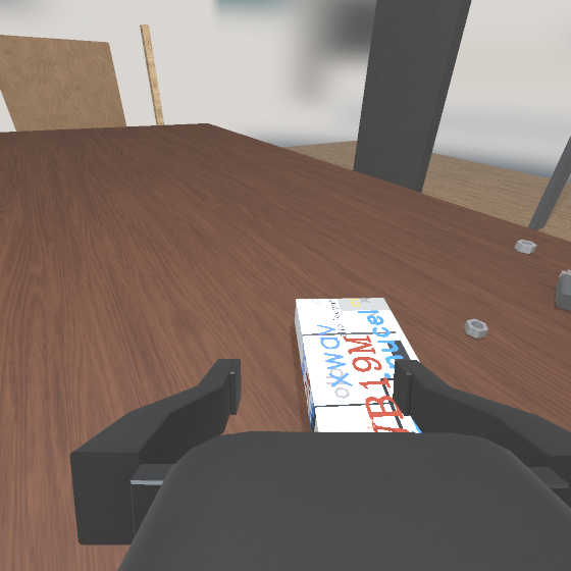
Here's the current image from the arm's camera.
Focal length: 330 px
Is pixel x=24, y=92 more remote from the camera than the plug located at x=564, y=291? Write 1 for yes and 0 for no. 1
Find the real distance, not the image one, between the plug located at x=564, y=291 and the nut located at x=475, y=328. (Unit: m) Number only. 0.102
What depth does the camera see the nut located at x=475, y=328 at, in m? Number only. 0.231
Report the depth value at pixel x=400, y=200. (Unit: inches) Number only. 19.3
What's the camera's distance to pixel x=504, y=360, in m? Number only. 0.216
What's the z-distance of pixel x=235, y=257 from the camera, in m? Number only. 0.324
